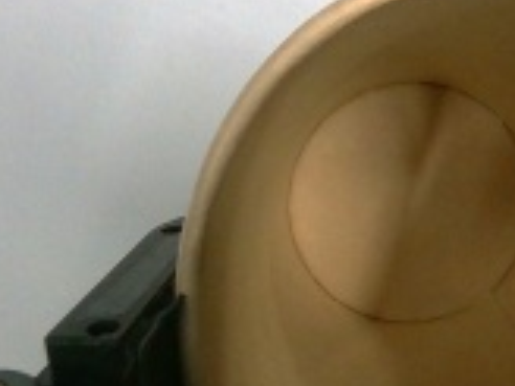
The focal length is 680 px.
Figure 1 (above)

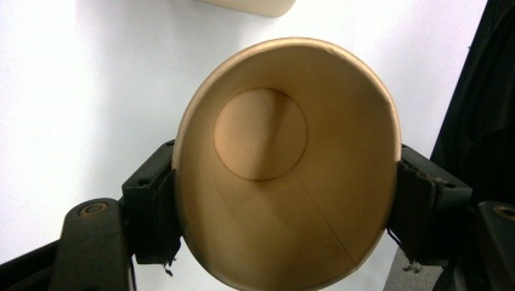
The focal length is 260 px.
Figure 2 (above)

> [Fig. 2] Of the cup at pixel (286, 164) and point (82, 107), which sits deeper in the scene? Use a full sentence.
Of the cup at pixel (286, 164) and point (82, 107), the more distant from the viewpoint is point (82, 107).
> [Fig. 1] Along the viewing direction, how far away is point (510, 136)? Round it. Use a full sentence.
Point (510, 136) has a depth from the camera of 5 inches.
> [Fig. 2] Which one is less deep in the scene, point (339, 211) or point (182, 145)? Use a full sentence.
When point (339, 211) and point (182, 145) are compared by distance to the camera, the closer is point (182, 145).
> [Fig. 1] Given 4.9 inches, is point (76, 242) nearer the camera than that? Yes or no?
no
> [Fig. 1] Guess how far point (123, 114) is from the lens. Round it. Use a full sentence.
As far as I can tell, point (123, 114) is 8 inches from the camera.
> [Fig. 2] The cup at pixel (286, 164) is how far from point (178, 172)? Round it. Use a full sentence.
The estimated distance from the cup at pixel (286, 164) to point (178, 172) is 4 inches.
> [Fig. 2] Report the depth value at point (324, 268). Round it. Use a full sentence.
From where the picture was taken, point (324, 268) is about 3 inches away.
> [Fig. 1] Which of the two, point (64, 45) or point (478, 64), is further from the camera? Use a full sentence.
Given point (64, 45) and point (478, 64), the farther one from the lens is point (64, 45).
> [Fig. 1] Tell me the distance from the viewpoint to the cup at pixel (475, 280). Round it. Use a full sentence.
The distance from the camera to the cup at pixel (475, 280) is 6 inches.
